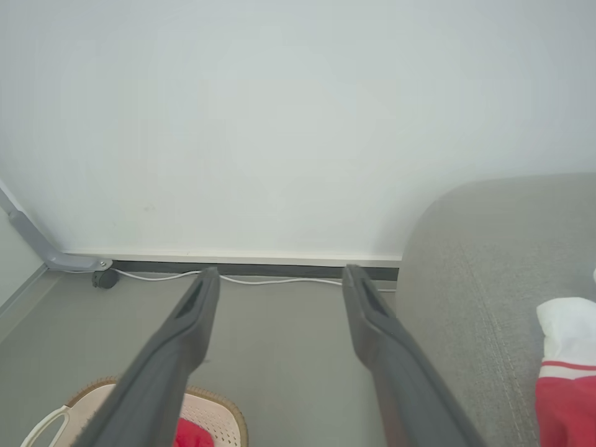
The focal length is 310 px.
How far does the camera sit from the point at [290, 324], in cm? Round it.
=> 68 centimeters
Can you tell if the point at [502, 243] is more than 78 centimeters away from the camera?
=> no
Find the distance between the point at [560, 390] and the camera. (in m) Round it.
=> 0.18 meters
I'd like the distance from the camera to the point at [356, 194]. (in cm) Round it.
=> 63 centimeters
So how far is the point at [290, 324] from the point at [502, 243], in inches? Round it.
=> 18 inches
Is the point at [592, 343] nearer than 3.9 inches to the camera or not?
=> no
